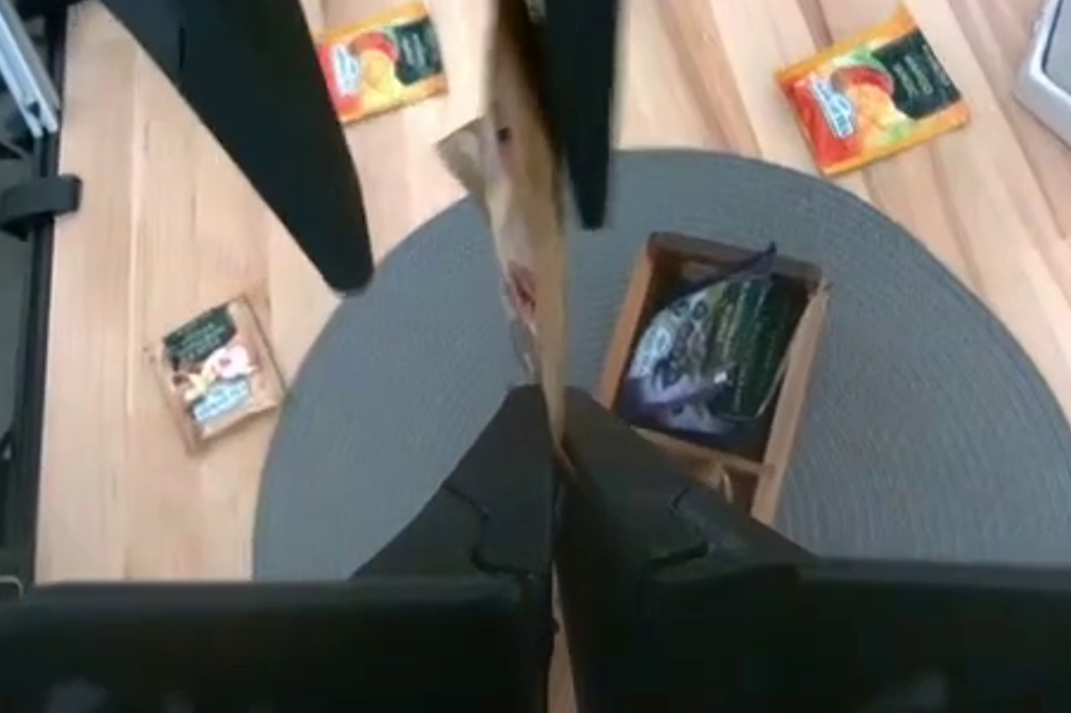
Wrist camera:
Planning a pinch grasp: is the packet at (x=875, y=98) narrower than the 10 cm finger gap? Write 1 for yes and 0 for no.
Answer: 1
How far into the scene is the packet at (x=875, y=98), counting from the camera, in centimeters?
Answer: 38.4
